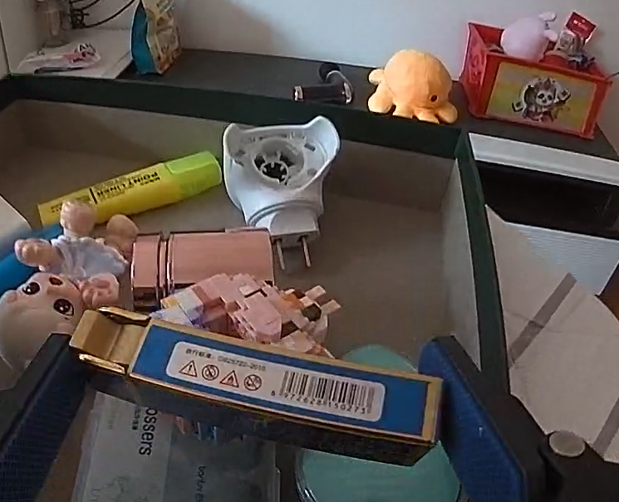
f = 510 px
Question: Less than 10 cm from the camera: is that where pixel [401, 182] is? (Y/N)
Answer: N

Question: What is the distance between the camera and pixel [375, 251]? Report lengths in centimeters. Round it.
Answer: approx. 26 cm

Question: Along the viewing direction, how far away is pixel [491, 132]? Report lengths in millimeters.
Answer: approx. 1039 mm

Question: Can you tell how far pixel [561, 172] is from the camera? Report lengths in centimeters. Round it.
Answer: approx. 96 cm

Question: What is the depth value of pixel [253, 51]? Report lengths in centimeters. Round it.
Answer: approx. 125 cm

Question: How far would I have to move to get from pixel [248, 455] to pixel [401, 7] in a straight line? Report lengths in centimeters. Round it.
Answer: approx. 122 cm

